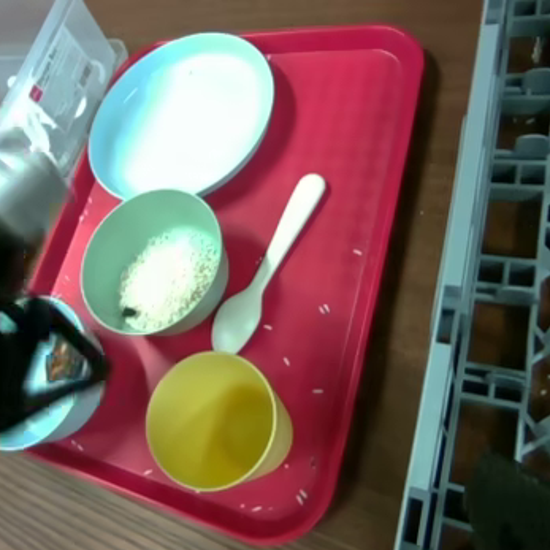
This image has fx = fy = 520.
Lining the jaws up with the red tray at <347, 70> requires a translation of 4.1 inches to the right and 2.2 inches up.
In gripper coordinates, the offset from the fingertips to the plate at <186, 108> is 1.4 inches to the left, 0.8 inches up and 17.2 inches forward.
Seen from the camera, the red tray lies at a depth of 17.1 inches.
